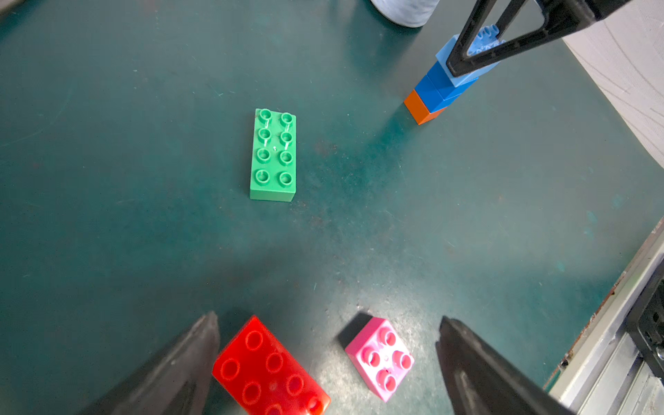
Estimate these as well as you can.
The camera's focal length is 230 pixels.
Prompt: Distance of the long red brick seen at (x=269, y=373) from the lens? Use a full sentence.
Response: From the viewpoint of this photo, the long red brick seen at (x=269, y=373) is 0.125 metres away.

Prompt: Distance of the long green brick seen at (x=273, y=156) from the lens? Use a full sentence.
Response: From the viewpoint of this photo, the long green brick seen at (x=273, y=156) is 0.169 metres away.

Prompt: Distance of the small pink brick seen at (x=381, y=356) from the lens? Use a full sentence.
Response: From the viewpoint of this photo, the small pink brick seen at (x=381, y=356) is 0.143 metres away.

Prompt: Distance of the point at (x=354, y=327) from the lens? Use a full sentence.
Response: From the viewpoint of this photo, the point at (x=354, y=327) is 0.165 metres away.

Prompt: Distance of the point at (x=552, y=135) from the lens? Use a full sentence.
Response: From the viewpoint of this photo, the point at (x=552, y=135) is 0.331 metres away.

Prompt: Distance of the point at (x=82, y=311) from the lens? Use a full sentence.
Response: From the viewpoint of this photo, the point at (x=82, y=311) is 0.125 metres away.

